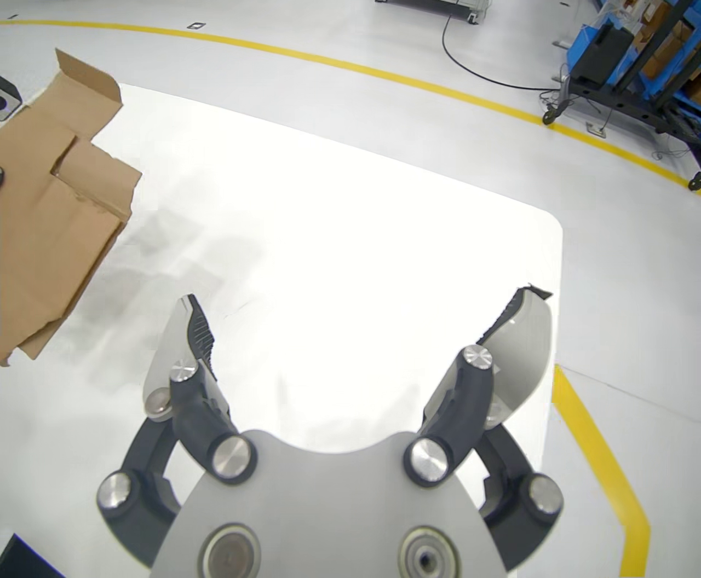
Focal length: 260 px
* **nearer to lens (the surface at (595, 277) / the surface at (211, 273)):** surface at (211, 273)
* **farther from viewpoint the surface at (458, 238) vs the surface at (220, 50):** surface at (220, 50)
* **depth separation the surface at (522, 97) to the surface at (85, 17) (m):** 0.452
